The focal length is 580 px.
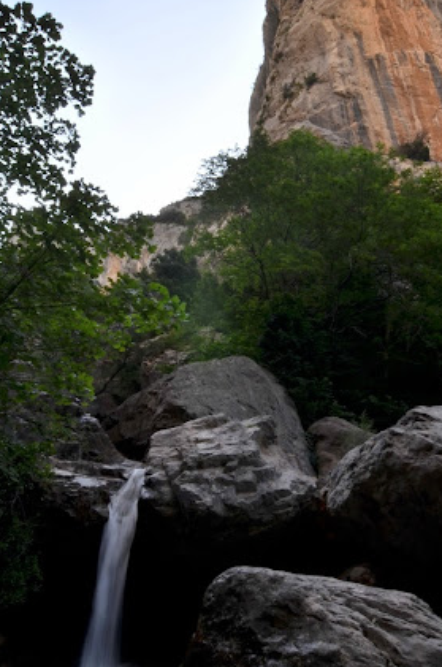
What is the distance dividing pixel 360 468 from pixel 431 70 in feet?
151

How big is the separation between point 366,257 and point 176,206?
4562cm

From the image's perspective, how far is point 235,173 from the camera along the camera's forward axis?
21777 mm

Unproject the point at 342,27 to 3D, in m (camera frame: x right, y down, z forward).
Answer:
(9.76, -24.57, 46.37)

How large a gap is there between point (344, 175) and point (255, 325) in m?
6.29

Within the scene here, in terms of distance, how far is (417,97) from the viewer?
44.2 metres

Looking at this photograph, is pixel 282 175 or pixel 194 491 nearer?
pixel 194 491

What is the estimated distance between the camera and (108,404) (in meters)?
20.3

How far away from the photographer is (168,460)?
385 inches

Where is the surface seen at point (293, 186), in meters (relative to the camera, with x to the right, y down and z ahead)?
(2.49, -5.08, 19.89)

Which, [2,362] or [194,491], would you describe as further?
[194,491]

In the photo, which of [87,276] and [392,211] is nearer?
[87,276]

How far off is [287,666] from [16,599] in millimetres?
3427

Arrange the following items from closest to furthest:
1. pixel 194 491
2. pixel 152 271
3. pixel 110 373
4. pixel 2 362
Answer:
pixel 2 362, pixel 194 491, pixel 110 373, pixel 152 271

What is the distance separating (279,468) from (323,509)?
3.51 feet

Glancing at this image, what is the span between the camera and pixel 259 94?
2349 inches

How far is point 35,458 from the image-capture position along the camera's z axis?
277 inches

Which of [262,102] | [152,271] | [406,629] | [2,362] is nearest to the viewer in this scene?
[2,362]

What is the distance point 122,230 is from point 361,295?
14.5 m

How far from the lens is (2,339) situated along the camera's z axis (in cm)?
457

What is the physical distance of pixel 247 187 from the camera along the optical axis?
21.4 m

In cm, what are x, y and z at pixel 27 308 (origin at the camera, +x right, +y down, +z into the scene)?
(-154, -20, 454)

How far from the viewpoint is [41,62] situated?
4.61 metres
